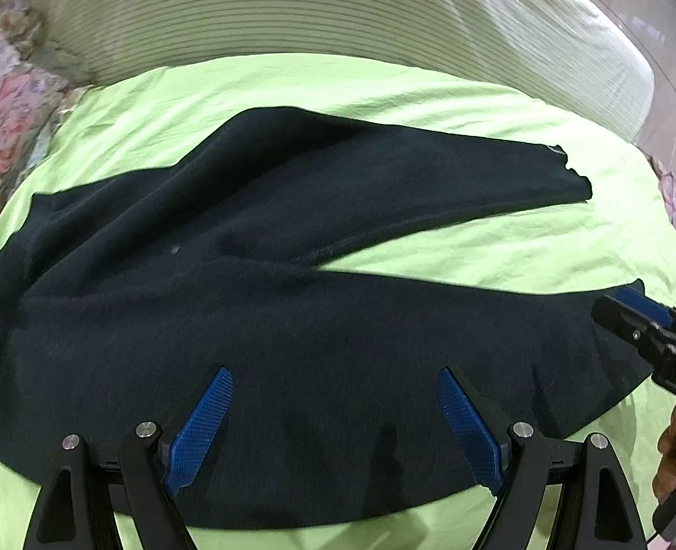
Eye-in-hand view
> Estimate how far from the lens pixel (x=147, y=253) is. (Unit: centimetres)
21.4
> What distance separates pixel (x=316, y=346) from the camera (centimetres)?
18.7
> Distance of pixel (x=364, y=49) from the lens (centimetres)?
32.5
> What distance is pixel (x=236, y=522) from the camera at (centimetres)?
12.6
